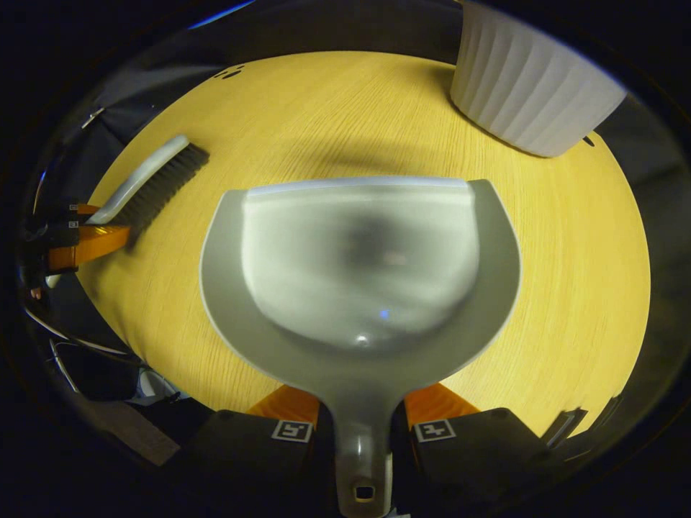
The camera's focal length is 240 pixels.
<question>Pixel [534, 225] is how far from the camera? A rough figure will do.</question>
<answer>17 cm</answer>
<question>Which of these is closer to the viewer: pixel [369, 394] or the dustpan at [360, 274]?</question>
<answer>pixel [369, 394]</answer>
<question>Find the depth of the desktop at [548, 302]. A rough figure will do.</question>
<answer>14 cm</answer>
